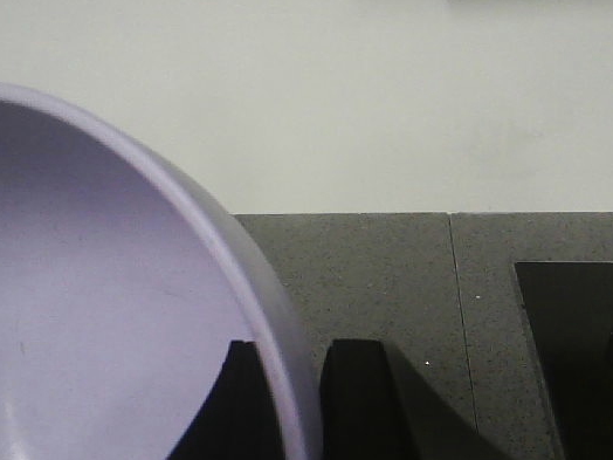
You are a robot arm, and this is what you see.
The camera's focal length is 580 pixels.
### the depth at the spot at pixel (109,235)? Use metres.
0.144 metres.

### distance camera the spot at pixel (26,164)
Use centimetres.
13.0 centimetres.

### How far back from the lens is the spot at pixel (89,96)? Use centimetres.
69.8 centimetres.

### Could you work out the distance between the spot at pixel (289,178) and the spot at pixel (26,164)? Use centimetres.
59.7 centimetres.

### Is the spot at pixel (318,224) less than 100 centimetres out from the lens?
Yep.

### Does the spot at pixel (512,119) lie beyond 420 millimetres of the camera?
Yep.

